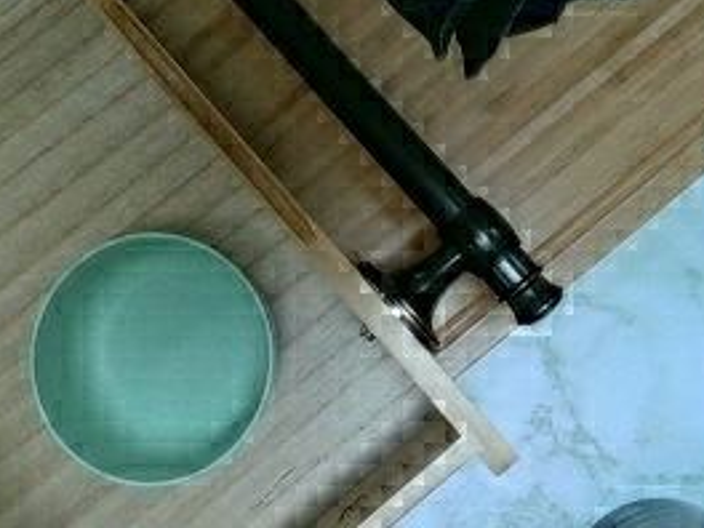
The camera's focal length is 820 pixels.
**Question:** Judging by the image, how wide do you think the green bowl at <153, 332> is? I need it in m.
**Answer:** about 0.115 m

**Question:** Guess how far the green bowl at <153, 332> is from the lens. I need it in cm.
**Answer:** about 42.1 cm

